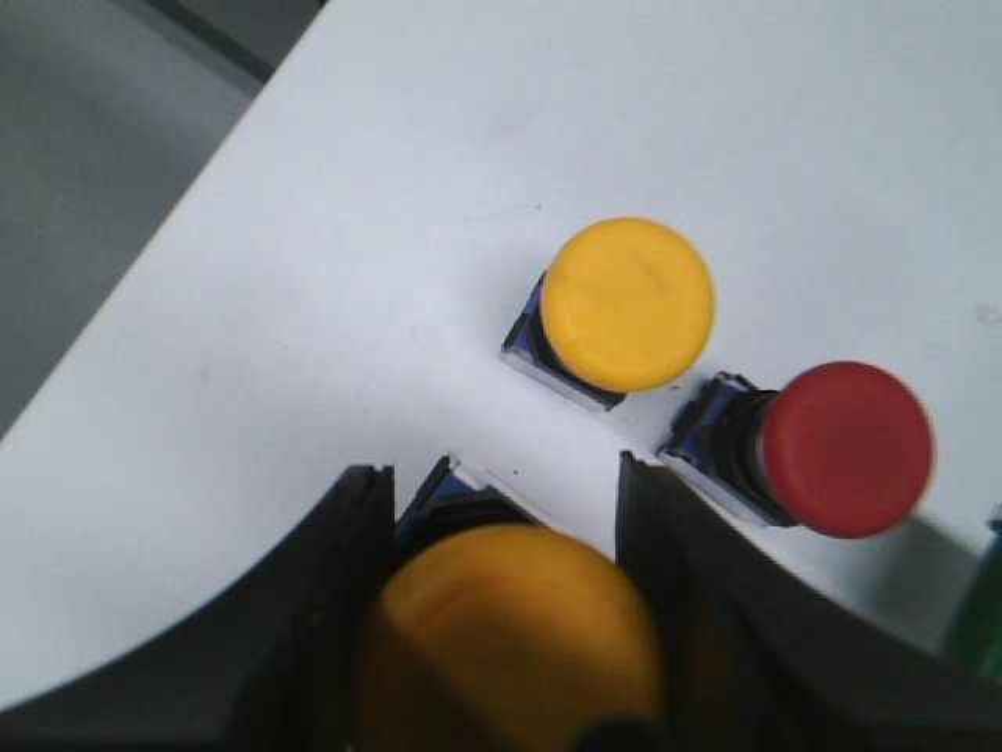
(1) Determine the physical width of the red cap at pixel (847, 434).
(a) 6.0 centimeters
(b) 3.7 centimeters
(c) 9.6 centimeters
Solution: (b)
(2) Give the depth of the red cap at pixel (847, 434) relative to the camera.
(a) 33.2 centimeters
(b) 16.5 centimeters
(c) 66.9 centimeters
(d) 134.5 centimeters
Solution: (b)
